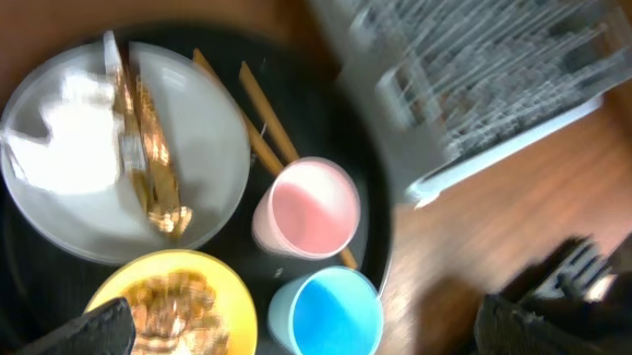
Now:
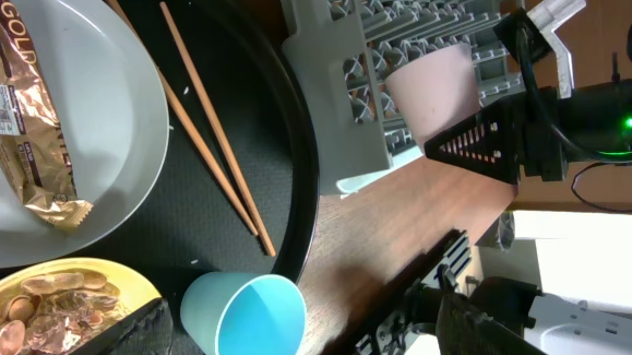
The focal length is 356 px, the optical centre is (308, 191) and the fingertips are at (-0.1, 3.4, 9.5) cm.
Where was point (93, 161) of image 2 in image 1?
[194, 187]
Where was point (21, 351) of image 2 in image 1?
[144, 329]
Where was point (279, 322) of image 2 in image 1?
[353, 313]
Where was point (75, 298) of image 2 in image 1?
[181, 291]
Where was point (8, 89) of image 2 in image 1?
[140, 139]
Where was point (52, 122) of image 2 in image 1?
[167, 161]
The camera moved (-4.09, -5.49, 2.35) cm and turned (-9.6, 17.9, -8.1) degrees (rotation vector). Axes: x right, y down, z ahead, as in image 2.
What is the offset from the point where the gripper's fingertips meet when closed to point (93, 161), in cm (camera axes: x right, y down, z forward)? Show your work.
Match in image 1: (194, 187)
Lens distortion: small
Corrected for the turn = (194, 187) rotated by (9.6, -17.9, 8.1) degrees = (55, 92)
Shift in y = 92 - 161 = -69 px
Pixels from centre = 92 - 191 = -99 px
Depth = (focal length * move down - pixels from centre * move ahead) / shift = (356 * (-5.49) - (-99) * 2.35) / (-69) = (-1954.44 - (-232.65)) / (-69) = -1721.79 / (-69) = 25.0 cm
Right of the camera: about -15.3 cm
Down from the camera: about -2.1 cm
From the fingertips = (right, down, depth) - fingertips = (-15.3, -2.1, 25.0) - (-0.1, 3.4, 9.5) = (-15.2, -5.5, 15.5) cm
Between the fingers? no
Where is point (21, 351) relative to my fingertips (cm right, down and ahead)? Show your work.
Match in image 1: (144, 329)
Lens distortion: small
Corrected for the turn = (144, 329) rotated by (9.6, -17.9, 8.1) degrees = (-24, 250)
Shift in y = 250 - 351 = -101 px
Pixels from centre = 250 - 191 = 59 px
Depth = (focal length * move down - pixels from centre * move ahead) / shift = (356 * (-5.49) - 59 * 2.35) / (-101) = (-1954.44 - 138.65) / (-101) = -2093.09 / (-101) = 20.7 cm
Right of the camera: about -16.9 cm
Down from the camera: about 9.4 cm
From the fingertips = (right, down, depth) - fingertips = (-16.9, 9.4, 20.7) - (-0.1, 3.4, 9.5) = (-16.8, 6.0, 11.2) cm
Between the fingers? no
